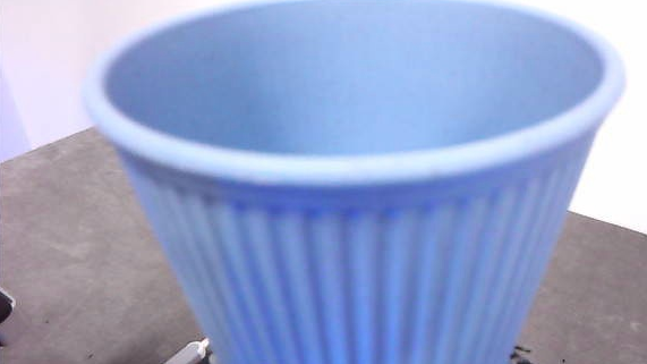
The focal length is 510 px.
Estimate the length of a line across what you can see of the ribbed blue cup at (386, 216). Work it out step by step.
Real size ≈ 6.4 cm
Edge pixels: (196, 315), (617, 97)
Size in the image = √((617 - 196)² + (315 - 97)²) = 474 px
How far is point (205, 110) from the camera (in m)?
0.096
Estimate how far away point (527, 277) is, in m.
0.073
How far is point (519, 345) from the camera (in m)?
0.528
